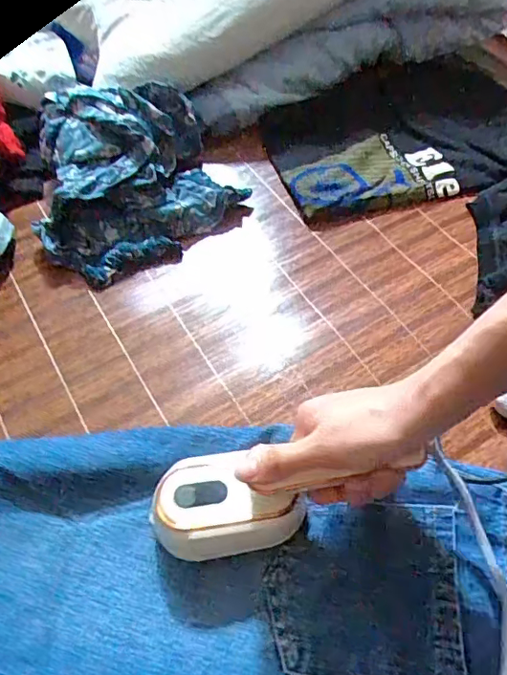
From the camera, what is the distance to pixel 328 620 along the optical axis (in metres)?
0.390

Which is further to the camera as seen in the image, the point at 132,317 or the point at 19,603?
the point at 132,317

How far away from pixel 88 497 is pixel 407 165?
49.7 cm

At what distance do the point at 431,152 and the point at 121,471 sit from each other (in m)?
0.501

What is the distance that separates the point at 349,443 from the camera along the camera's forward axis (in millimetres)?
335

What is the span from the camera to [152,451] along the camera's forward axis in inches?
17.28

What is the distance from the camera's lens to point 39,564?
0.408 metres

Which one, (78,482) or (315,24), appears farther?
(315,24)

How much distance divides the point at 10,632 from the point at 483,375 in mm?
364

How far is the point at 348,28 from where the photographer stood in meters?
0.696

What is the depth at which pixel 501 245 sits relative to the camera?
1.810 ft

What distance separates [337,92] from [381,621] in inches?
23.96

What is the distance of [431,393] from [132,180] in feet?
1.307

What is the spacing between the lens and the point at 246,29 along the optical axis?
0.639m

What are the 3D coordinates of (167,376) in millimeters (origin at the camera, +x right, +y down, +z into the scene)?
(-79, 36, 504)

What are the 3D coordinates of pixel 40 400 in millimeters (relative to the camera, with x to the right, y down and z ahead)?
(-193, 57, 495)

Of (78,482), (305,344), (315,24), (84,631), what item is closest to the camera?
(84,631)

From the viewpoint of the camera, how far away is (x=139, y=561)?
414mm

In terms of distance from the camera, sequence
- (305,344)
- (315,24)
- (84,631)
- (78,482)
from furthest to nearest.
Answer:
(315,24) → (305,344) → (78,482) → (84,631)

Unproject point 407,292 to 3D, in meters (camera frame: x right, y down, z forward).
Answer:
(0.156, -0.046, 0.550)

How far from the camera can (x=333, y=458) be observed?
344 mm

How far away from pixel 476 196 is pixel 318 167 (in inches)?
7.21

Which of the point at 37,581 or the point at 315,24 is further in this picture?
the point at 315,24
